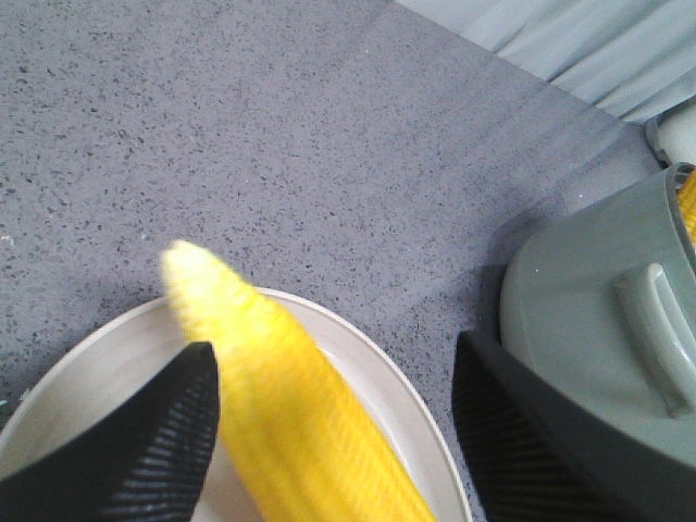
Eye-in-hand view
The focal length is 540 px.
Measured sideways from the fingers, the position of the white plate at (120, 358) is 2.9 in left.
In my own camera frame, to point at the corn cob at (312, 459) I have to go down.
